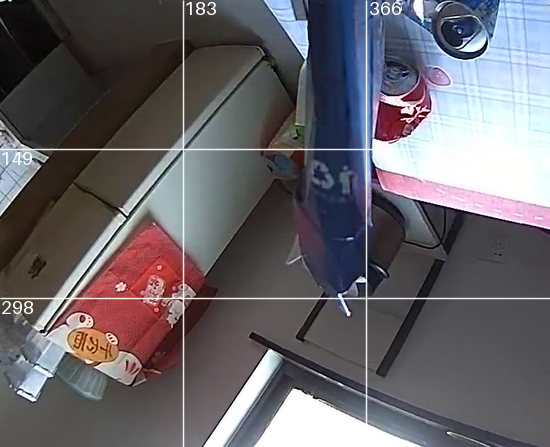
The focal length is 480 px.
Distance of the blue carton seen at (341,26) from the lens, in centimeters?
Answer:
9 cm
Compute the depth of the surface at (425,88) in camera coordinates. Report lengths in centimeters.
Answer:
44 cm
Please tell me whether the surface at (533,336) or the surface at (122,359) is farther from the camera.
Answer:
the surface at (122,359)
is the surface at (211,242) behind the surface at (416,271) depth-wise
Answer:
yes
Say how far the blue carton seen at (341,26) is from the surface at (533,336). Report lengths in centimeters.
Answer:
138 cm
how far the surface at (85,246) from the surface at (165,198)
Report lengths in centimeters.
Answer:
34 cm
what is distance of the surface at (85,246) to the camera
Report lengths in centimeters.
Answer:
152 cm
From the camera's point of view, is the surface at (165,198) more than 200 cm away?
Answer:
no
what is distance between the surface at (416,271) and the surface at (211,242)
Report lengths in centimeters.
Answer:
77 cm
